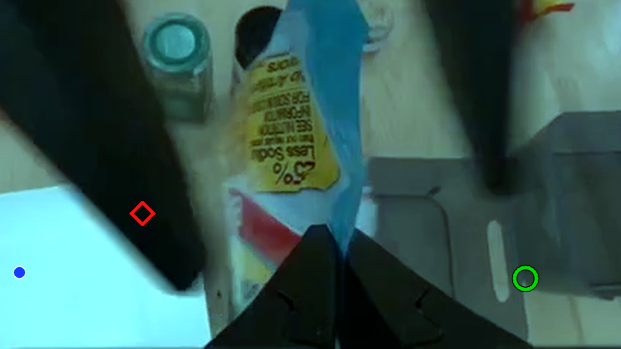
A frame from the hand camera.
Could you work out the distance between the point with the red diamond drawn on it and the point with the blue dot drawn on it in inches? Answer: 13.7 in
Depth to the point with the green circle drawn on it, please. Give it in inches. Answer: 16.9 in
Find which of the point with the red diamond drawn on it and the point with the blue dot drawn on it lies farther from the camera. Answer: The point with the blue dot drawn on it
